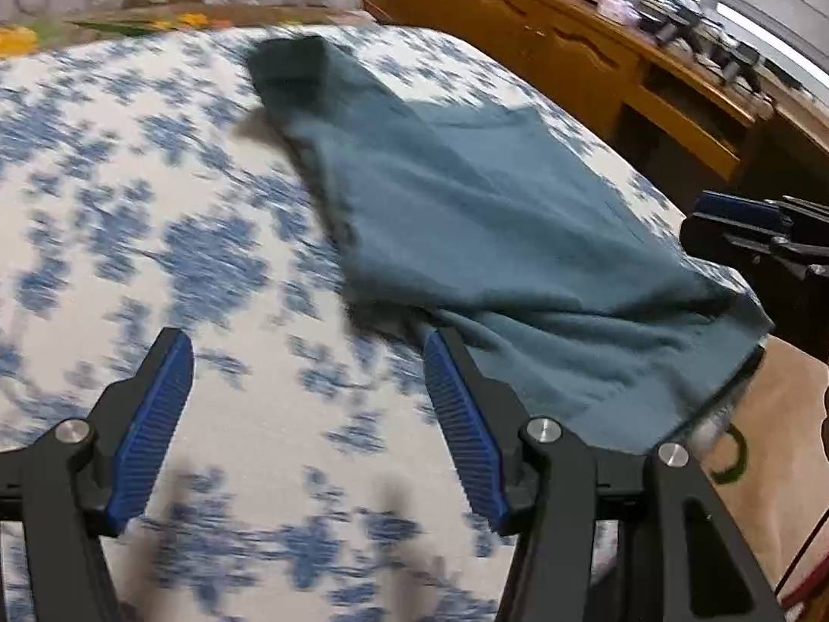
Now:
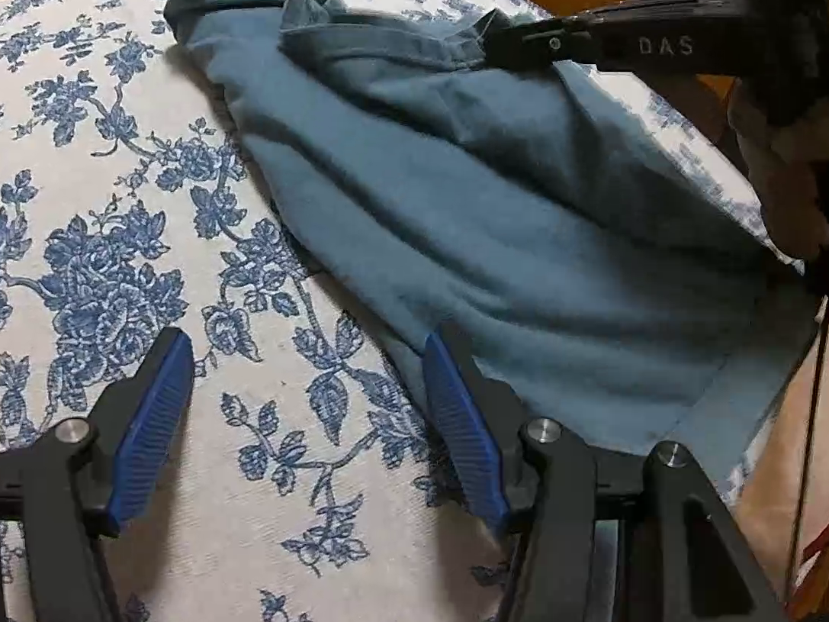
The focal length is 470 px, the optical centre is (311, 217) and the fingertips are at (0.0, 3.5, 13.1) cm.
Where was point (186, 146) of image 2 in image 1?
[269, 179]
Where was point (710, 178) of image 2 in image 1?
[674, 240]
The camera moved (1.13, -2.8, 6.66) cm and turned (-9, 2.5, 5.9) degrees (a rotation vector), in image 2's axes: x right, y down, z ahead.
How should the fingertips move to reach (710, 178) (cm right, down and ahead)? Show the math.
In image 1: (674, 240)
Lens distortion: too large to triangulate
Estimated depth: about 20.5 cm
Right of the camera: about 24.0 cm
Down from the camera: about -2.4 cm
From the fingertips = (right, down, depth) - fingertips = (24.0, -2.4, 20.5) - (0.0, 3.5, 13.1) = (24.0, -5.9, 7.4) cm
Between the fingers? no
